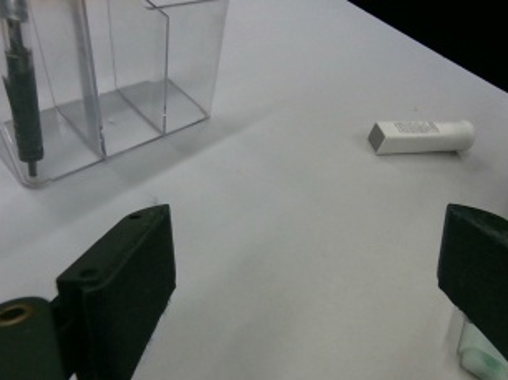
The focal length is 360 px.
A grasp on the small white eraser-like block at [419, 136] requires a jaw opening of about 0.024 m.
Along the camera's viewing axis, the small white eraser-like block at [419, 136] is 0.281 m out.
